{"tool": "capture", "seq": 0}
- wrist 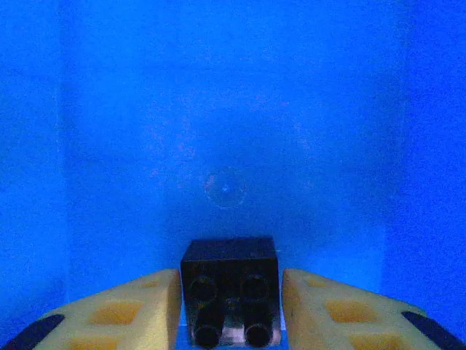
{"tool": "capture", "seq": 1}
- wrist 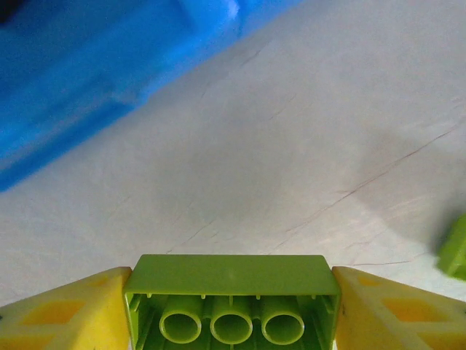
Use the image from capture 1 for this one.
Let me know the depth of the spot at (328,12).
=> 12.2 cm or so.
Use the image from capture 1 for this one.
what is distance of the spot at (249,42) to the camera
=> Somewhere near 12.5 cm.
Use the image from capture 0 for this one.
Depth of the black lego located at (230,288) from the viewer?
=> Around 9.1 cm.
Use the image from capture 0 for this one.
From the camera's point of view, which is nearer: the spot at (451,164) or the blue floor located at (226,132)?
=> The closer one is the spot at (451,164).
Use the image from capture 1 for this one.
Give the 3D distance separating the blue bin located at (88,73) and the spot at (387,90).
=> ~12.3 cm
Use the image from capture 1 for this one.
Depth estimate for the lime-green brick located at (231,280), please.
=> Roughly 8.5 cm from the viewpoint.
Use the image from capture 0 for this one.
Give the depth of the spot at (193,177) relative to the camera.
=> Maybe 10.8 cm.
